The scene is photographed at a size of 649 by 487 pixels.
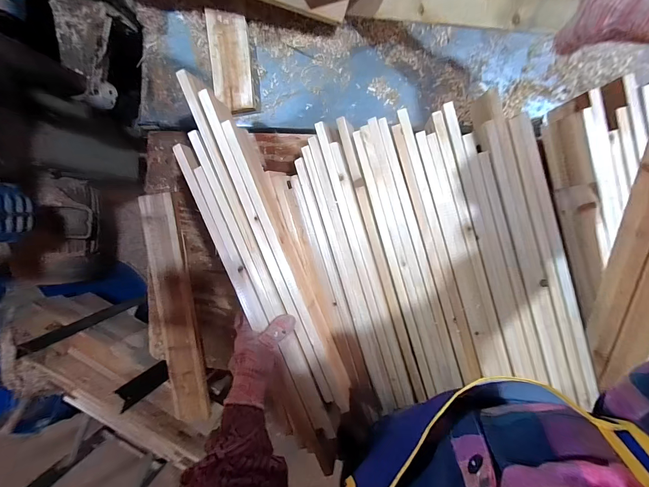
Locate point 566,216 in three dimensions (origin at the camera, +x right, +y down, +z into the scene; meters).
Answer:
(0.384, -0.043, 0.470)

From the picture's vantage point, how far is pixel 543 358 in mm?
465

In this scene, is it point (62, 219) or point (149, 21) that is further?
point (62, 219)

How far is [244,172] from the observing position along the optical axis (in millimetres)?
441

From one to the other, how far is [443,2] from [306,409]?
63.4 cm

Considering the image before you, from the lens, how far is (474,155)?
1.503ft

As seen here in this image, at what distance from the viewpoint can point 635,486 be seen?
161 mm

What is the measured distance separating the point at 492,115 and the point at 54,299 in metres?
1.167

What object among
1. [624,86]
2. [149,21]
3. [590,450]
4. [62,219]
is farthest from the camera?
[62,219]

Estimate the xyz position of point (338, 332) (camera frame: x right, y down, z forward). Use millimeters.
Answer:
(24, 156, 520)

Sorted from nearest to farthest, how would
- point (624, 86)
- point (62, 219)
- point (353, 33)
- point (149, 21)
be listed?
point (624, 86) < point (353, 33) < point (149, 21) < point (62, 219)

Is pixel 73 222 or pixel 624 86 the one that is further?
pixel 73 222

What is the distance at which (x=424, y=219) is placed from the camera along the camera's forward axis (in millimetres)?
478

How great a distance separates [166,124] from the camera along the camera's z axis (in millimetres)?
626

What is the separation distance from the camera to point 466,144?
459 millimetres

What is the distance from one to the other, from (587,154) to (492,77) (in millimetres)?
210

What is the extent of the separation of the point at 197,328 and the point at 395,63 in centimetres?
66.3

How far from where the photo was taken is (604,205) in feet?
1.415

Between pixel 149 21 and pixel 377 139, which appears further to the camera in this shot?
pixel 149 21

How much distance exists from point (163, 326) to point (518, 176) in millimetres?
727

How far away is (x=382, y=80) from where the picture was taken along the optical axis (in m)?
0.558

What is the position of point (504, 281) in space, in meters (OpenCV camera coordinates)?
(0.282, 0.060, 0.465)

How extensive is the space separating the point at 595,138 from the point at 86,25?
35.46 inches
